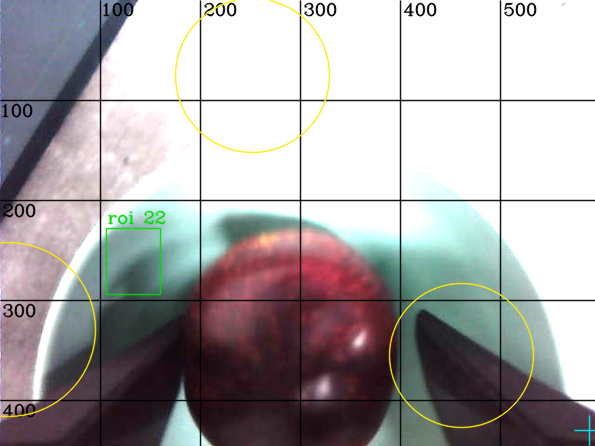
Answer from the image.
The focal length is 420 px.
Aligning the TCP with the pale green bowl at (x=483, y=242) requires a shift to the right.
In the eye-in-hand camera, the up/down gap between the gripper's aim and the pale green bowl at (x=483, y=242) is 2.8 cm up.
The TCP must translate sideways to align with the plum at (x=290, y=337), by 0.4 cm left.
